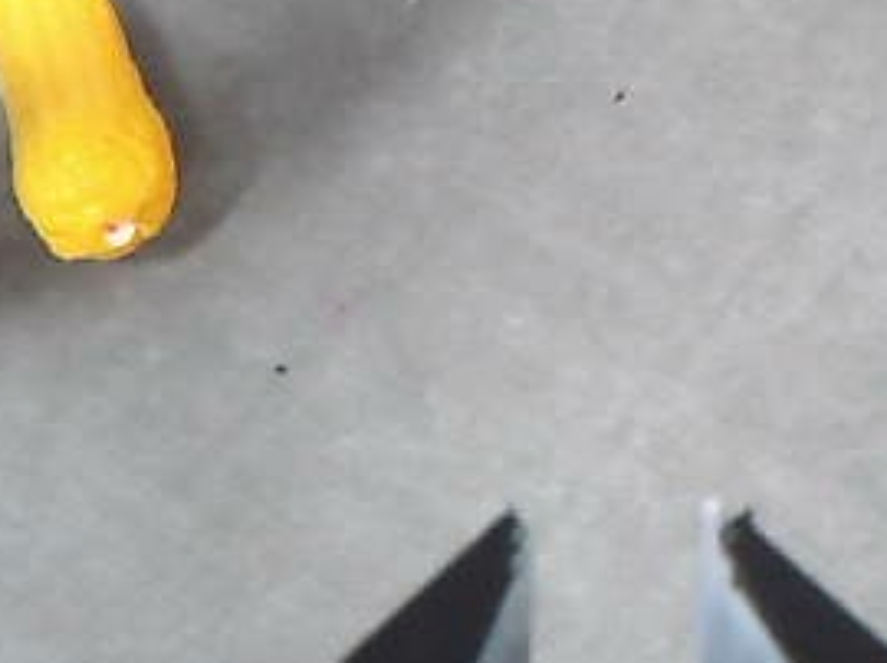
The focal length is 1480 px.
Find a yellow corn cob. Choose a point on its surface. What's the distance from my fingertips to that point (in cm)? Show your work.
Where the fingertips would meet: pixel (632, 547), depth ~ 13.4 cm
Yellow corn cob: pixel (80, 100), depth ~ 44.6 cm
Ahead = object depth - fingertip depth = 44.6 - 13.4 = 31.2 cm
Right of the fingertips ~ -16.6 cm
Down from the fingertips ~ -7.4 cm
Distance = sqrt(ahead**2 + right**2 + down**2) = sqrt(31.2**2 + (-16.6)**2 + (-7.4)**2) = 36.1 cm
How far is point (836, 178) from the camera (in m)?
0.446
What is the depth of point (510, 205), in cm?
45.4
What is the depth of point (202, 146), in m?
0.479
